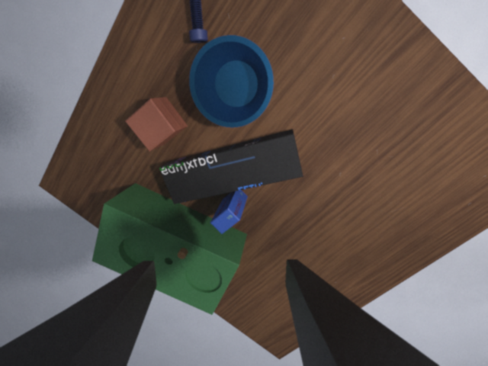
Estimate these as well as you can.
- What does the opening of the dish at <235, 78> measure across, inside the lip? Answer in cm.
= 6.2
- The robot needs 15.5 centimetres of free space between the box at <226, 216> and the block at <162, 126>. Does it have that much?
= no
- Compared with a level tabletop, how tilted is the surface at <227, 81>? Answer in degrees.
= 0
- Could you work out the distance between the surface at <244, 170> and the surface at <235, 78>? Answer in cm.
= 8.5
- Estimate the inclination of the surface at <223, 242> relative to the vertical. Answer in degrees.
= 0
